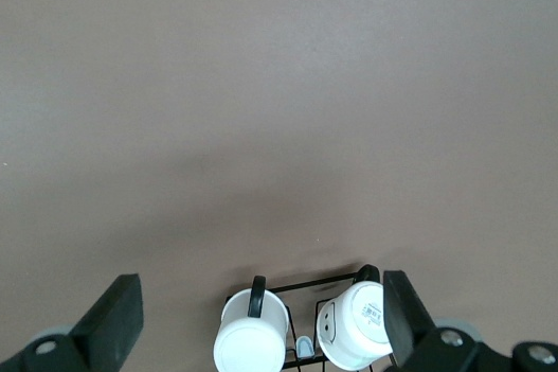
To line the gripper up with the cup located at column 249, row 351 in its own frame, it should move 3.6 cm to the left and 24.2 cm down.
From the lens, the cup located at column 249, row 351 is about 48.9 cm away.
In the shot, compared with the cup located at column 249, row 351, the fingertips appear higher.
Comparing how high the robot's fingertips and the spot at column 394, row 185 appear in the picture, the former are lower.
